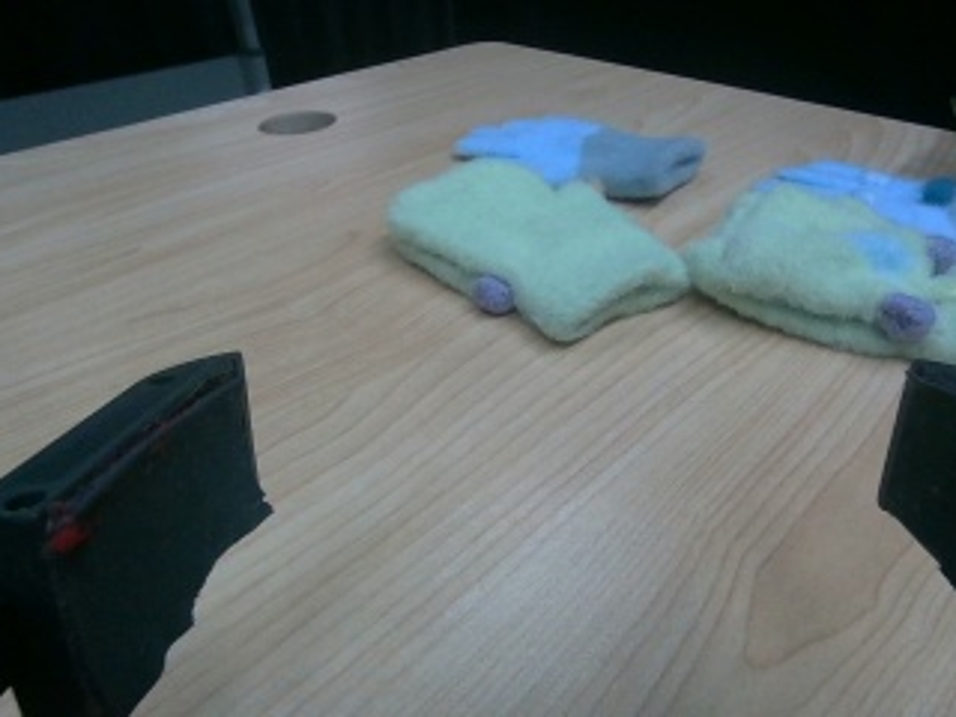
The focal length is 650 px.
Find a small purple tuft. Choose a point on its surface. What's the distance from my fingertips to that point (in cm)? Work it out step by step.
Where the fingertips would meet: at (563, 402), depth ≈ 11.4 cm
Small purple tuft: at (906, 312), depth ≈ 19.9 cm
Forward = object depth - fingertip depth = 19.9 - 11.4 = 8.5 cm
Right of the fingertips ≈ 11.4 cm
Down from the fingertips ≈ -2.2 cm
Total distance = √(forward² + right² + down²) = √(8.5² + 11.4² + (-2.2)²) = 14.4 cm
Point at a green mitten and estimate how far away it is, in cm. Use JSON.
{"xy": [527, 246], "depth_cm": 23.6}
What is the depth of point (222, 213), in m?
0.311
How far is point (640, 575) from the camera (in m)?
0.147
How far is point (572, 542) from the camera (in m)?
0.155
